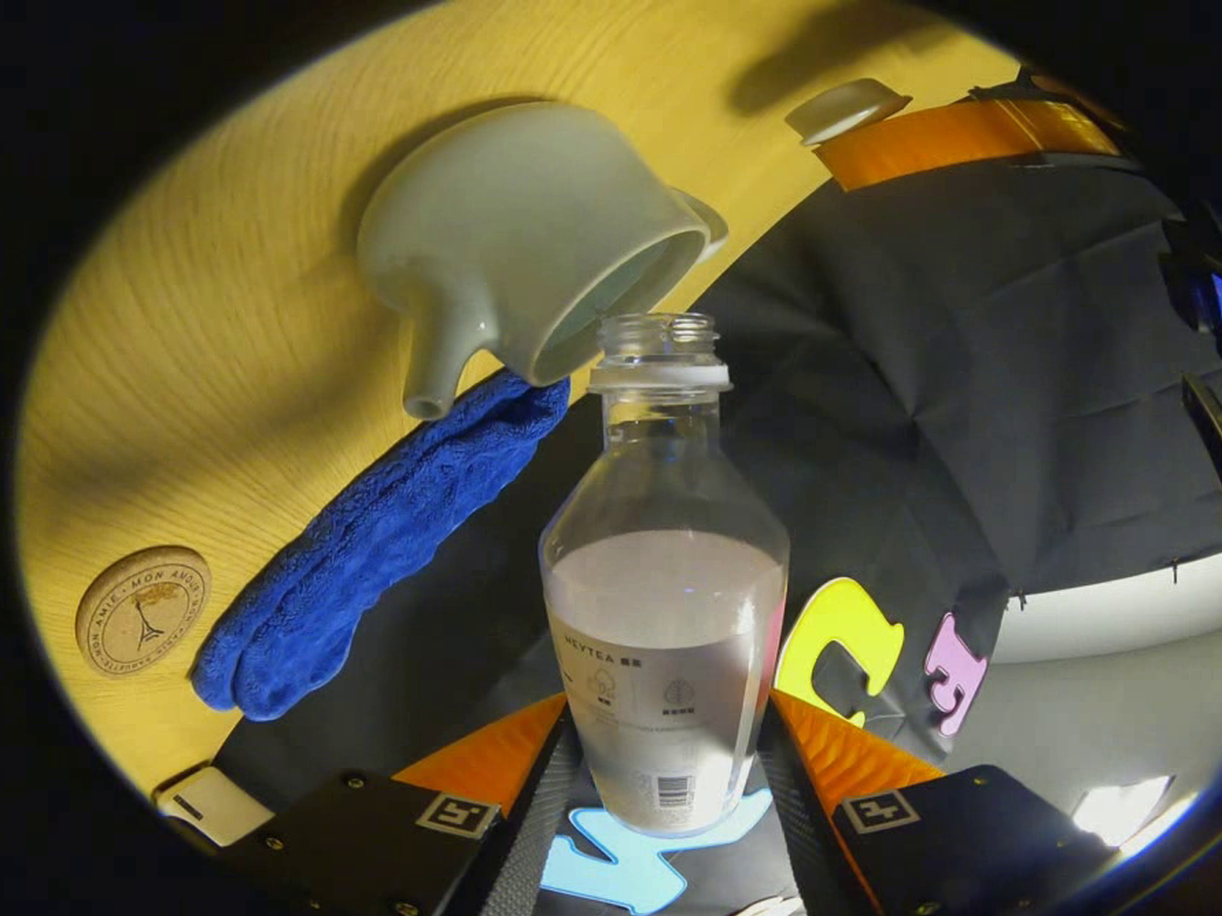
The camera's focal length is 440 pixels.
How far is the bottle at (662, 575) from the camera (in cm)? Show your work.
Real size ≈ 4.9 cm
Endpoints: (542, 575), (785, 575)
Apparent size = 785 − 542 = 243 px
Depth = focal length × real size / apparent size = 440 × 4.9 / 243 = 8.9 cm
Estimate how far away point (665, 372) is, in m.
0.084
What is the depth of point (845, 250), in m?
0.534
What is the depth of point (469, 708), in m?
0.414
